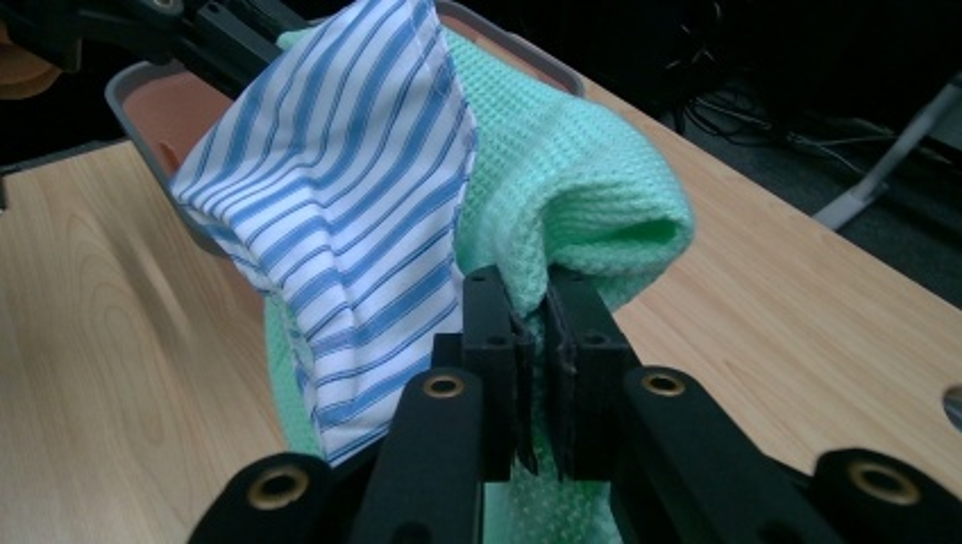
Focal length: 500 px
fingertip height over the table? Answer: 0.177 meters.
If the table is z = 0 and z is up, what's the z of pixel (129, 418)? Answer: 0.000 meters.
